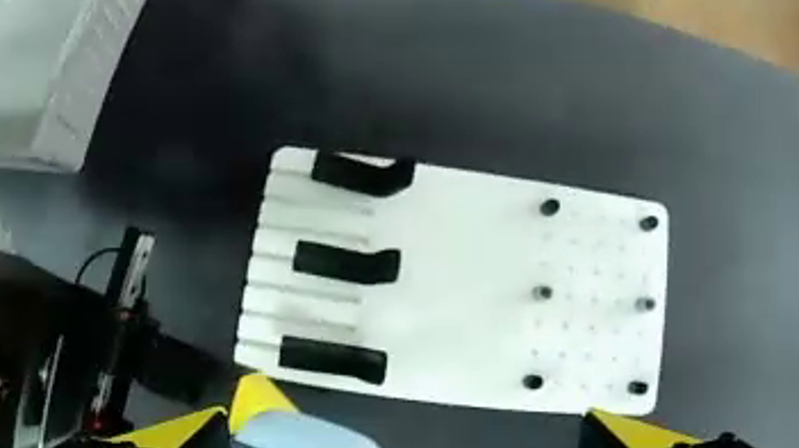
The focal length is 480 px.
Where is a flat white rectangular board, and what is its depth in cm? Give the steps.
Position in the image: (495, 292)
Edges: (439, 404), (469, 172)
Size in the image = sqrt((469 - 439)^2 + (404 - 172)^2) = 234 px
Physical size: about 16.1 cm
Distance = focal length * physical size / size in the image = 480 * 16.1 / 234 = 33.0 cm
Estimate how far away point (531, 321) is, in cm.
31.8
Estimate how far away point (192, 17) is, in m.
0.364
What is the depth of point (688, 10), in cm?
128.6
